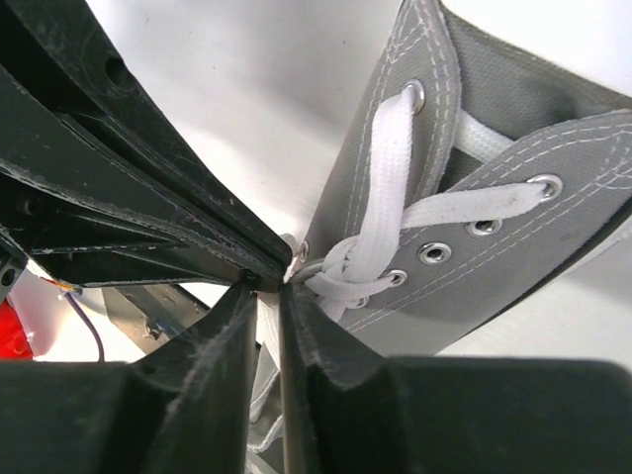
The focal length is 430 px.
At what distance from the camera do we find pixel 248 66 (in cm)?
20.4

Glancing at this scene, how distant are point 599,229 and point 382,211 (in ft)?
0.192

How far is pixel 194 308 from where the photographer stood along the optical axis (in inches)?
13.32

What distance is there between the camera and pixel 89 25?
0.337 ft

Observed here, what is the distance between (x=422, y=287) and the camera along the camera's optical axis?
14.1 cm

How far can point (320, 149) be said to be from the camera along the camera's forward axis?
200 millimetres

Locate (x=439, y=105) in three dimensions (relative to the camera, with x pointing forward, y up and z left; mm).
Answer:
(114, 34, -32)

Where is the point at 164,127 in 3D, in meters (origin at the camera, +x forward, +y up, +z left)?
(0.119, 0.032, 0.043)

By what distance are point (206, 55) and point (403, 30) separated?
13.2cm

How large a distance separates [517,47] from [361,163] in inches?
2.22

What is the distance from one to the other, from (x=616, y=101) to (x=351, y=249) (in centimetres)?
7.0

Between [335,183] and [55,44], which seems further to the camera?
[335,183]

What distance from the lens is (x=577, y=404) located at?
34mm

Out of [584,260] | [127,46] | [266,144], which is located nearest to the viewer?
[584,260]

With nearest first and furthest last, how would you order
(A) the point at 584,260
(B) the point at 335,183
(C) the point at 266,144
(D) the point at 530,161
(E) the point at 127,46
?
(D) the point at 530,161 → (A) the point at 584,260 → (B) the point at 335,183 → (C) the point at 266,144 → (E) the point at 127,46

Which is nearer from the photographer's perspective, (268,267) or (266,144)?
(268,267)

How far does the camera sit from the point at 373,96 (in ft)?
0.437

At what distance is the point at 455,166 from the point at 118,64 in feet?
0.317

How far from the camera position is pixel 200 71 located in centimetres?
22.5

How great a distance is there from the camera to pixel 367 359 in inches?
3.17

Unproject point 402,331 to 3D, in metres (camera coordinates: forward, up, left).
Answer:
(0.156, -0.034, -0.030)

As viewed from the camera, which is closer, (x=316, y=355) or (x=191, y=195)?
(x=316, y=355)
